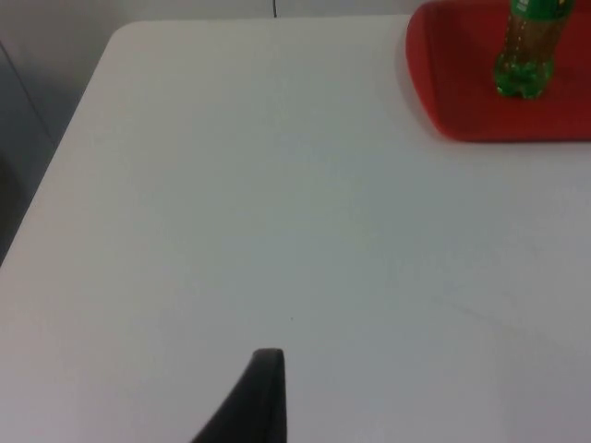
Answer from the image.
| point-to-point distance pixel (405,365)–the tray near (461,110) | 302 millimetres |
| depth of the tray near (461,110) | 600 millimetres |
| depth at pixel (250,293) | 472 millimetres |
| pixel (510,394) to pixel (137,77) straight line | 532 millimetres |
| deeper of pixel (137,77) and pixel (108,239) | pixel (137,77) |
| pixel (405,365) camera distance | 423 millimetres |
